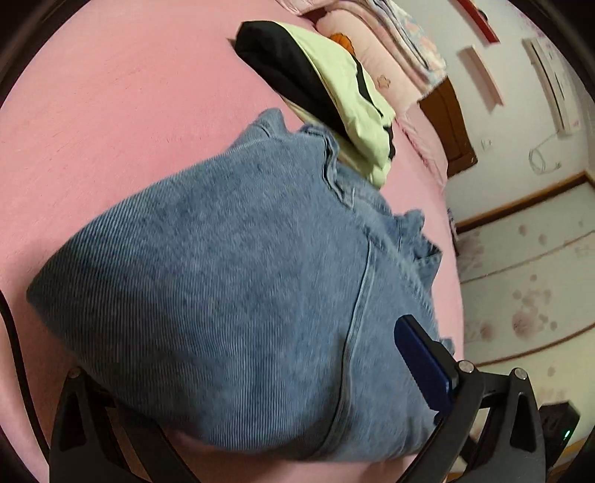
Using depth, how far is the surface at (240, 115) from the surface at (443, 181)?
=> approximately 1438 millimetres
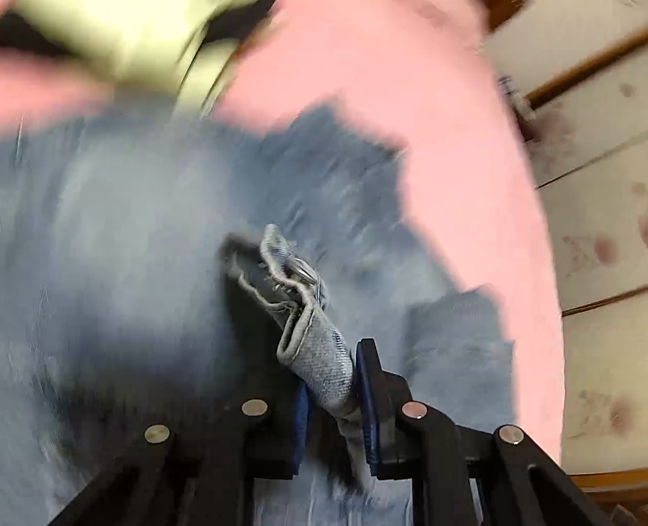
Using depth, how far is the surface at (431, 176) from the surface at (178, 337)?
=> approximately 359 millimetres
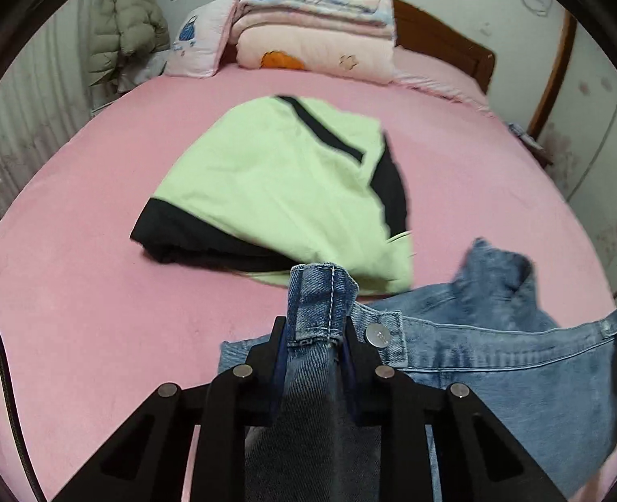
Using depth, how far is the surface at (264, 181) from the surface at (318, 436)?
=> approximately 216 millimetres
